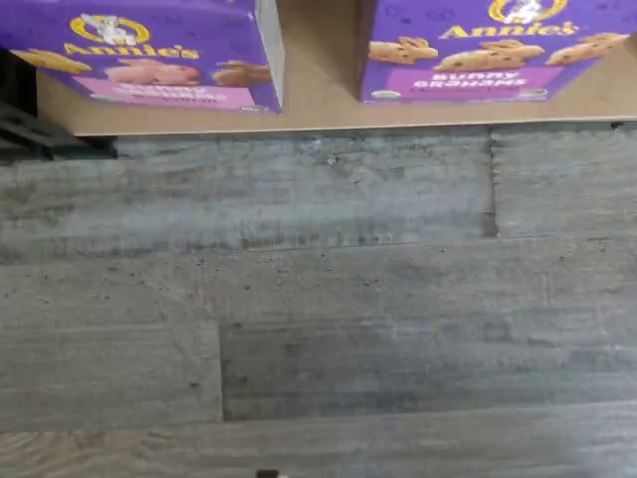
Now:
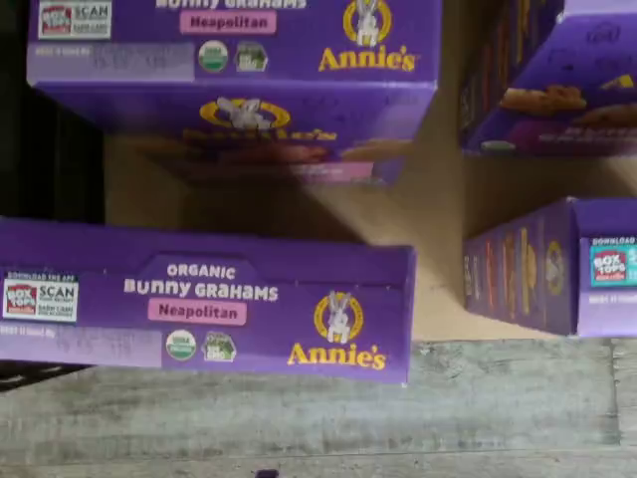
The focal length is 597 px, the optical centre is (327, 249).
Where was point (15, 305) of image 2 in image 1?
out of view
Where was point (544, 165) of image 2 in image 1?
out of view
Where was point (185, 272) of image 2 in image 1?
out of view
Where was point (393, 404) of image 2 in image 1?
[303, 207]
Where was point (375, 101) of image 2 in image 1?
out of view
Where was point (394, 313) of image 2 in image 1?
out of view
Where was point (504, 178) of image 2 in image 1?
out of view
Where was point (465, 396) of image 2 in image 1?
[365, 199]
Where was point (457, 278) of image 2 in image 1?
[351, 72]
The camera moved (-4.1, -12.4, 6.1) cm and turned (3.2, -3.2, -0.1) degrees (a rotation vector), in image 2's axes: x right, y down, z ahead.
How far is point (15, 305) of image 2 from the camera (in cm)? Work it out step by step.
Same point in image 1: out of view, so can't triangulate
Depth ≈ 19.6 cm
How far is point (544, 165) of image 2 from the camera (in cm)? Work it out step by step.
Same point in image 1: out of view, so can't triangulate
Depth ≈ 38.9 cm
